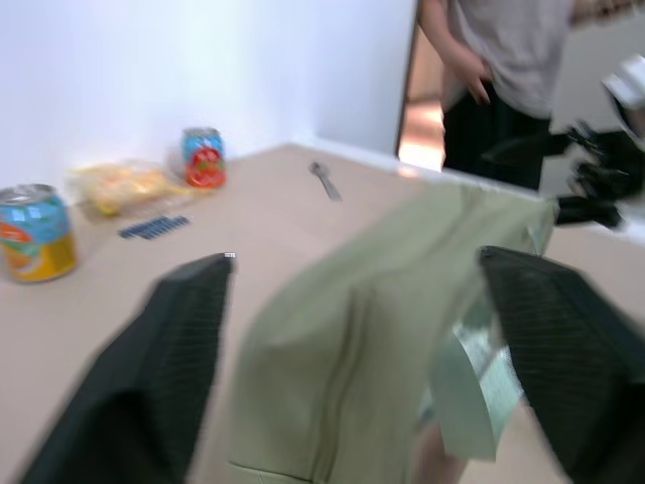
Out of pixel (x=560, y=282) and the person at (x=503, y=61), which one is the farther away? Use a full sentence.

In this photo, of pixel (x=560, y=282) and the person at (x=503, y=61), the more distant one is the person at (x=503, y=61).

Is pixel (x=90, y=230) nearer the camera than pixel (x=487, y=90), or is it the reverse? Use a full sentence.

Between pixel (x=90, y=230) and pixel (x=487, y=90), the one more in the foreground is pixel (x=90, y=230).

Which object, pixel (x=520, y=35) or pixel (x=572, y=322), has more distance to the camera? Tell me briefly.

For pixel (x=520, y=35) versus pixel (x=572, y=322), the deeper object is pixel (x=520, y=35).

Estimate how far the person at (x=503, y=61) lies from pixel (x=560, y=282) in the physical scene. Use a full sentence.

The 3D distance between pixel (x=560, y=282) and the person at (x=503, y=61) comes to 44 inches.

